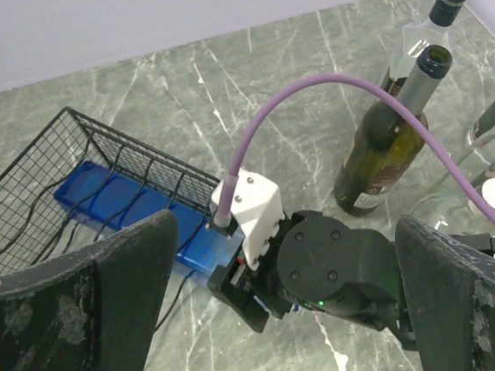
Could you tell me whether the black cap at pixel (436, 58) would fit into a gap 0.06 m wide? Return a boolean.
True
The dark green wine bottle at pixel (387, 143) — depth? I need it in meters.
0.399 m.
how far apart the dark green wine bottle at pixel (387, 143) and the black cap at pixel (436, 58)
I need it in meters.
0.106 m.
How far is the black cap at pixel (436, 58) from me, looking through this camera? I need it in meters.
0.321 m.
